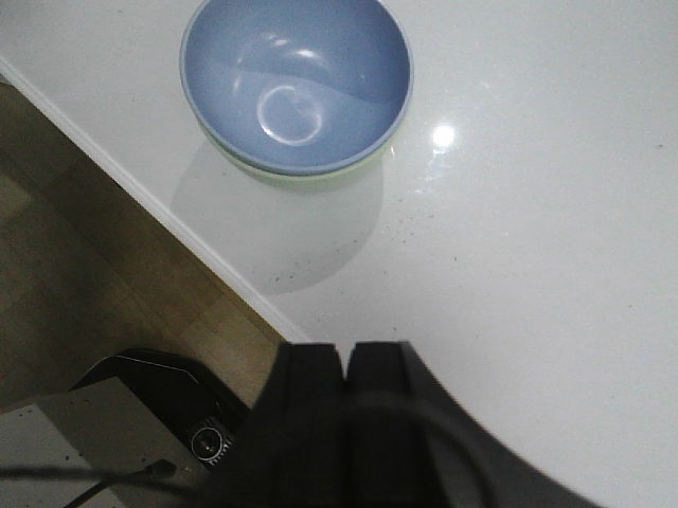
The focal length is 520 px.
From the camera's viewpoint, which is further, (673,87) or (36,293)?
(36,293)

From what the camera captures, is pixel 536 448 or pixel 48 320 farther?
pixel 48 320

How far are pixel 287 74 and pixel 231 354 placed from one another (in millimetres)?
811

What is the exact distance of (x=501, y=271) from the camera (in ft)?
1.106

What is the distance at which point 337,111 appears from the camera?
35.9 cm

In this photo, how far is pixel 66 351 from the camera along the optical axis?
3.531 feet

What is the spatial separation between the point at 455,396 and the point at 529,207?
0.444 feet

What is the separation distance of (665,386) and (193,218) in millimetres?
311

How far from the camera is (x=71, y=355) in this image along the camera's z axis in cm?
107.4

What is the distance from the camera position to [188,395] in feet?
3.061

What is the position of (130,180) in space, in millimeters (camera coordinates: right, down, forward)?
(-140, -42, 360)

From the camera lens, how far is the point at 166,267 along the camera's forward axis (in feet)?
3.739

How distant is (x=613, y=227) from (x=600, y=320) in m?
0.065

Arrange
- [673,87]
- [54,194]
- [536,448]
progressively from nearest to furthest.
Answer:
[536,448] < [673,87] < [54,194]

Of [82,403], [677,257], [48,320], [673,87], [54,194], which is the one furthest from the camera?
[54,194]

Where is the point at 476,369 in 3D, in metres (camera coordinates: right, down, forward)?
(0.085, 0.077, 0.316)

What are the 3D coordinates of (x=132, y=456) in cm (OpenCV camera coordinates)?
(-27.1, 28.8, 70.4)

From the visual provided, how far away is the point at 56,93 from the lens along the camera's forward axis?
1.255 ft

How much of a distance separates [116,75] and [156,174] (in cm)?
9.0

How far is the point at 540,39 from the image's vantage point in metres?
0.401

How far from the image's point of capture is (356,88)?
1.164ft

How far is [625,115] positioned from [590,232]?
9.8 cm

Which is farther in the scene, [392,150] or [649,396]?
[392,150]
